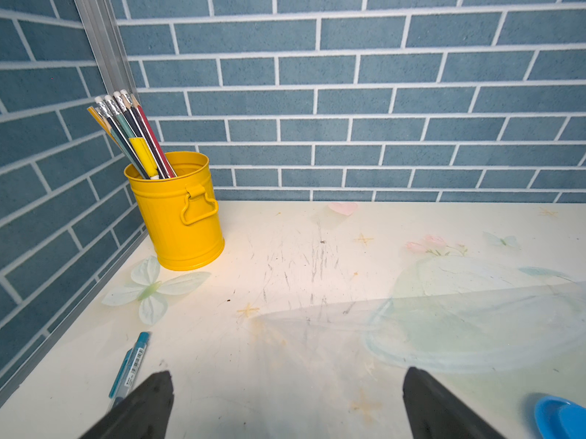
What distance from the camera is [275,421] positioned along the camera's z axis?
0.191 metres

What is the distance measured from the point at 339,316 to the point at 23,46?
45.8 centimetres

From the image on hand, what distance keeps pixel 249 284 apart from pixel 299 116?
29.1cm

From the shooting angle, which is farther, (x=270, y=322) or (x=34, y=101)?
(x=34, y=101)

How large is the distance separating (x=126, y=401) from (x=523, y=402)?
28.6 centimetres

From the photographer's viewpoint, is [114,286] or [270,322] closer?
[270,322]

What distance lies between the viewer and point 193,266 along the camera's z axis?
333mm

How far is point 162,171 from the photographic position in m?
0.293

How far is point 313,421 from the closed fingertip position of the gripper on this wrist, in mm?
139

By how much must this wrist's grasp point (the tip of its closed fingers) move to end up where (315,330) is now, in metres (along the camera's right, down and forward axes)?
(0.025, 0.057, 0.162)

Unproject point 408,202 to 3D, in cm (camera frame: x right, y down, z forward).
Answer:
(22.1, -2.9, 47.5)

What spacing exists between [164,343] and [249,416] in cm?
11.3

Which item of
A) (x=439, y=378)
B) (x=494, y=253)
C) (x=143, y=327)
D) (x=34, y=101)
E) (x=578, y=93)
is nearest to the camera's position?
(x=439, y=378)

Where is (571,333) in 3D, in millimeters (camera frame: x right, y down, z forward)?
(284, 109, 250)

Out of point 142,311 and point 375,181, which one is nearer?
point 142,311

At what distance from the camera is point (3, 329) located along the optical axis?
254 millimetres

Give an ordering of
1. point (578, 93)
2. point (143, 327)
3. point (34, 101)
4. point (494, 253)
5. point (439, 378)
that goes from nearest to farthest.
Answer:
point (439, 378) → point (143, 327) → point (34, 101) → point (494, 253) → point (578, 93)

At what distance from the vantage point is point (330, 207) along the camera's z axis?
0.466 metres

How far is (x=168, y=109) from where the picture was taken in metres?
0.450

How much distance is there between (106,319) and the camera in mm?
273

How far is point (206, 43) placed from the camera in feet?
1.303

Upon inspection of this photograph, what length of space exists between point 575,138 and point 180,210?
658 mm

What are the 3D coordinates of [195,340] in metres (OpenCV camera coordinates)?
(-0.100, 0.117, 0.249)

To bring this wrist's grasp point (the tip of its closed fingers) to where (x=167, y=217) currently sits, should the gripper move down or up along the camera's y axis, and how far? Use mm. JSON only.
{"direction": "up", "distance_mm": 55}

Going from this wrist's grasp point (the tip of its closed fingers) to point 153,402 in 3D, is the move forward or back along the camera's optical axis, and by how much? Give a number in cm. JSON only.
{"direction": "back", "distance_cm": 2.3}

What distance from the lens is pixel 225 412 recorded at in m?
0.197

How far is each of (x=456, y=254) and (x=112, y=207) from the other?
53.9 cm
